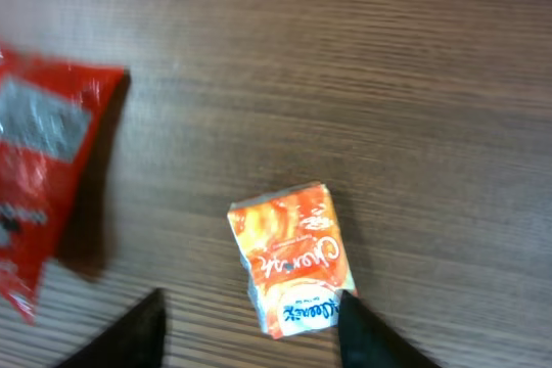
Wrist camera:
remaining TCP advance to the orange packet at (x=282, y=221): 62 mm
hand lateral shift for the orange packet at (x=282, y=221): right by 14 mm
